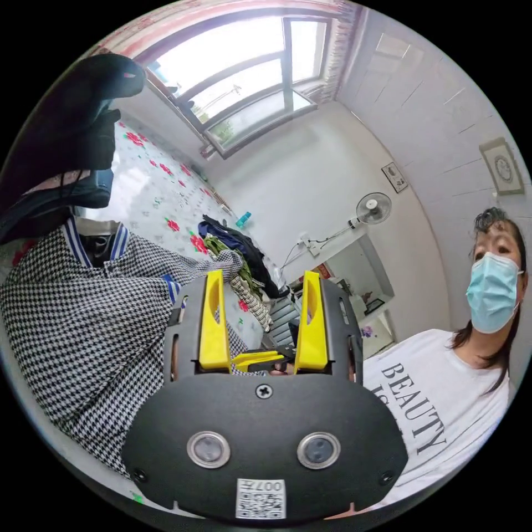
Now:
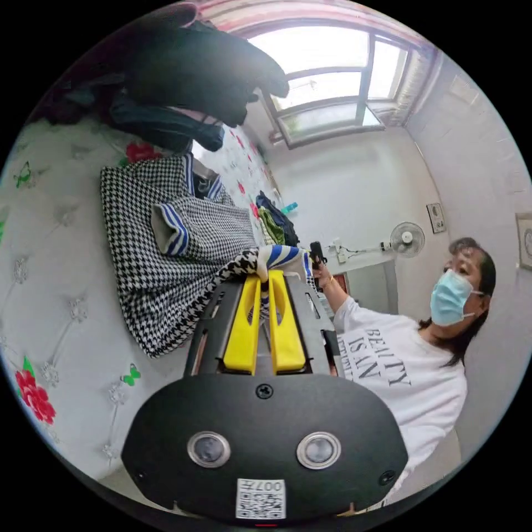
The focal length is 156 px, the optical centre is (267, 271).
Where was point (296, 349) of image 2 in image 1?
moved
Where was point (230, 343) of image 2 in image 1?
moved
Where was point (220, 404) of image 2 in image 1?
on the gripper
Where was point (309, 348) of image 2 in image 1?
moved
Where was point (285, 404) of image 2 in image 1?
on the gripper
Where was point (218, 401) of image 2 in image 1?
on the gripper
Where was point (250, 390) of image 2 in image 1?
on the gripper
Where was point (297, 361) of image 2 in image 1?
moved
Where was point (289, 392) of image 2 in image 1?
on the gripper
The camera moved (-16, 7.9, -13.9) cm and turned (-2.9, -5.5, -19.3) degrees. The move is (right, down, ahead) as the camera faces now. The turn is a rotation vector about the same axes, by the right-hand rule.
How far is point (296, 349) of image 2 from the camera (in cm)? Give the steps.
Match in image 1: it moved, so can't triangulate
Estimated depth ≈ 6.8 cm
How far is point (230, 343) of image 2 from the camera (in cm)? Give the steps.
Match in image 1: it moved, so can't triangulate
Estimated depth ≈ 6.9 cm
